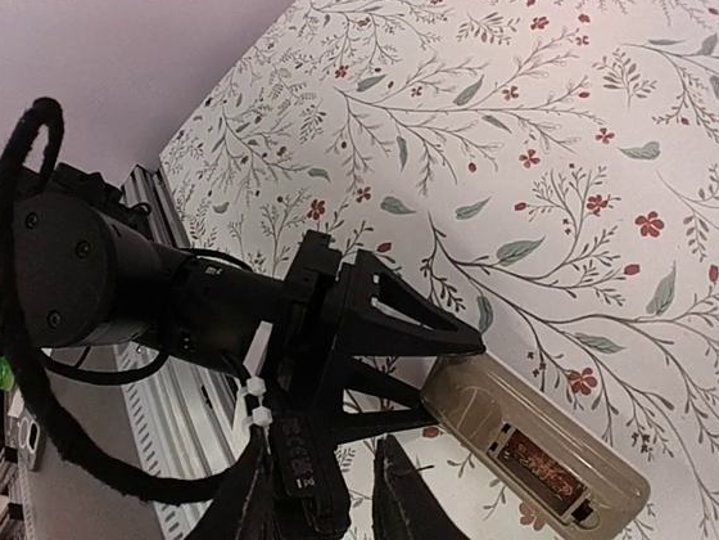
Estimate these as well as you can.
### How far forward of the tool tip is the flower-printed cloth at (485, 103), along the tool axis?
25.5 centimetres

### From the camera's perspective on the wrist, up or down to point at the flower-printed cloth?
up

### The gripper needs to line up with the flower-printed cloth; what side-to-side move does that take?
right by 12.9 centimetres

